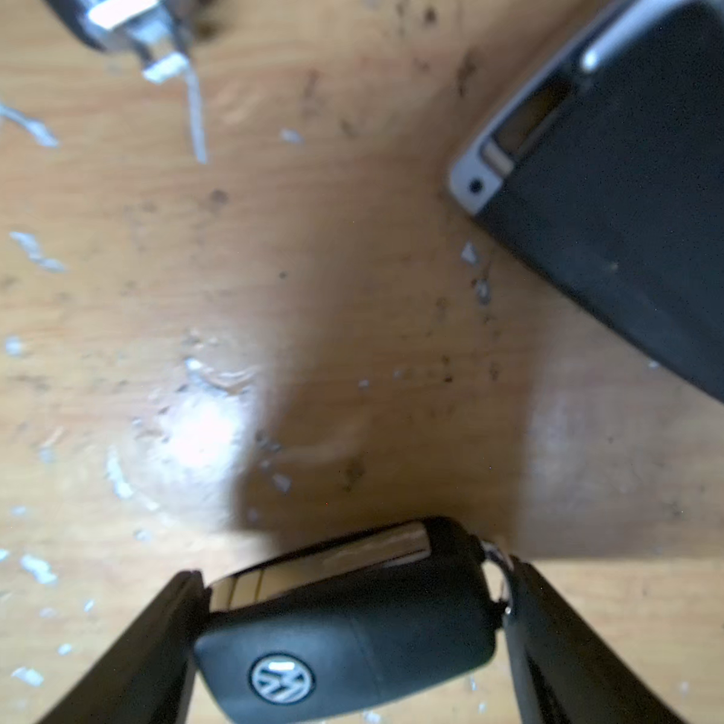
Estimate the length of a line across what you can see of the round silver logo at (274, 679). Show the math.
Real size ≈ 1.3 cm
Edge pixels: (250, 679), (313, 679)
Size in the image = 313 - 250 = 63 px
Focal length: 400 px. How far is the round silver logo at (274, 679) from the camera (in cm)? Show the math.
Distance = focal length · real size / size in the image = 400 · 1.3 / 63 = 8.3 cm
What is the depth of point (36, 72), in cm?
7.5
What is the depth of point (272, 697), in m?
0.082
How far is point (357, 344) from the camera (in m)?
0.087
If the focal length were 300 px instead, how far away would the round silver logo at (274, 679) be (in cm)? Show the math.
Distance = focal length · real size / size in the image = 300 · 1.3 / 63 = 6.2 cm
